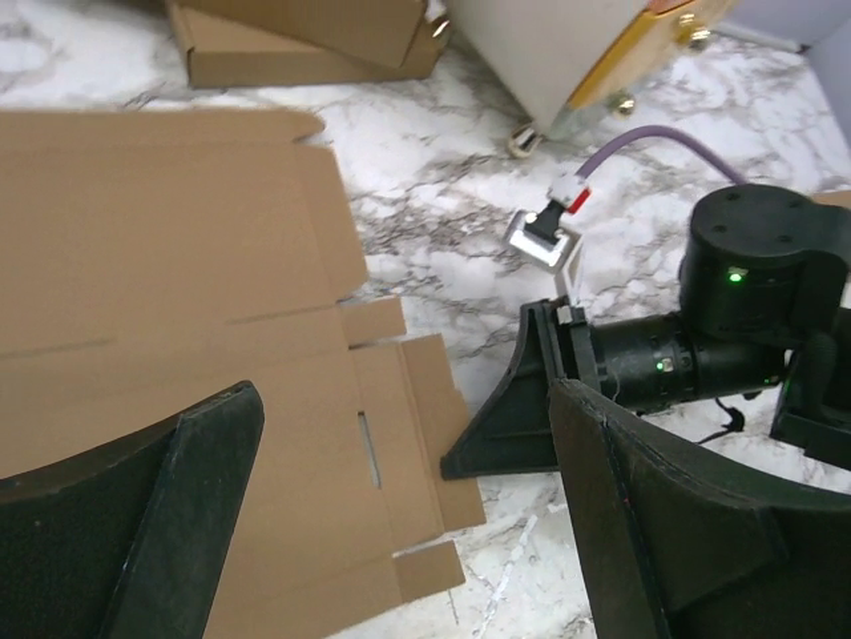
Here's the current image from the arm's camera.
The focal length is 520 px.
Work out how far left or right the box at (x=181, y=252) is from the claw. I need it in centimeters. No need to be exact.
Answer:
left: 15 centimeters
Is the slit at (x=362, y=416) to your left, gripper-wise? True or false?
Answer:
true
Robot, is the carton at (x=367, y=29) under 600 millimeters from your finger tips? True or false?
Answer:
true
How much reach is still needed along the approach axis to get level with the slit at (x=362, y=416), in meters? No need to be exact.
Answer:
around 0.09 meters
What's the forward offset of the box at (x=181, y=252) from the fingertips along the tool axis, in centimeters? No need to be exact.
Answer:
around 17 centimeters
